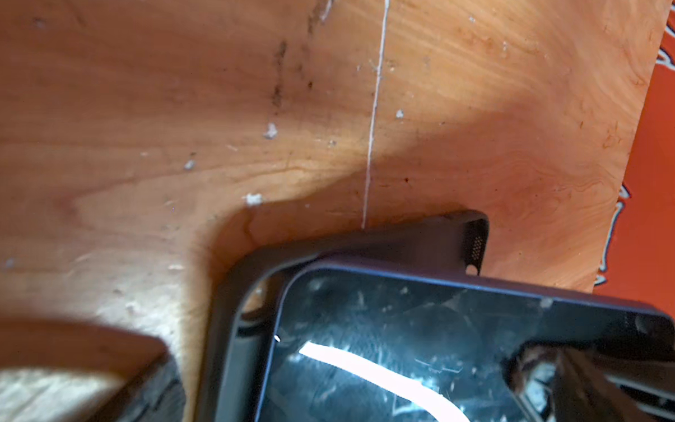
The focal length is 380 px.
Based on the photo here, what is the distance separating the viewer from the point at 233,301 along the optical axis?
104 mm

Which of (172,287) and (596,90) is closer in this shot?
(172,287)

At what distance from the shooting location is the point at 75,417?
93mm

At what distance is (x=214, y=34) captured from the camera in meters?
0.08

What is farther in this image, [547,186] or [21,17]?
[547,186]

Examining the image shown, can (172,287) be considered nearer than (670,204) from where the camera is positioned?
Yes

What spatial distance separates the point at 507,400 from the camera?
13.2cm

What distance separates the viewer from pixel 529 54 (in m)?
0.20

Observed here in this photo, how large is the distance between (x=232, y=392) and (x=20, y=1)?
94 millimetres

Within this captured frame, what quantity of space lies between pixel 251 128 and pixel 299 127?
1.6cm

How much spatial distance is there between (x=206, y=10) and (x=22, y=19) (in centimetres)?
3.2

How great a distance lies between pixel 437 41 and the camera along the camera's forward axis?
0.14m

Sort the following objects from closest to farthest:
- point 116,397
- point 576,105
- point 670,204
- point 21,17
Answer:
point 21,17, point 116,397, point 576,105, point 670,204

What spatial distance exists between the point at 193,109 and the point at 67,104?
0.91 inches

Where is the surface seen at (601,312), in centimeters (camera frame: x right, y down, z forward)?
(9.2, 3.3, 13.2)

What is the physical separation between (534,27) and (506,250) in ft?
0.44

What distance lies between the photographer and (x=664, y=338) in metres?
0.14

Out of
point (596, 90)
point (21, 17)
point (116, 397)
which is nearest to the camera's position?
point (21, 17)

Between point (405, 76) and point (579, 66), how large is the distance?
0.21 m

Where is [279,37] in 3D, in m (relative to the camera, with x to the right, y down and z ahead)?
(-0.015, -0.042, 0.094)

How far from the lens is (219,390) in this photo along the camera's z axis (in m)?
0.11

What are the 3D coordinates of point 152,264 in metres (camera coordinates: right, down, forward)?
(-0.042, 0.011, 0.092)

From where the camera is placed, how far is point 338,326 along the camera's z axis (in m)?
0.11
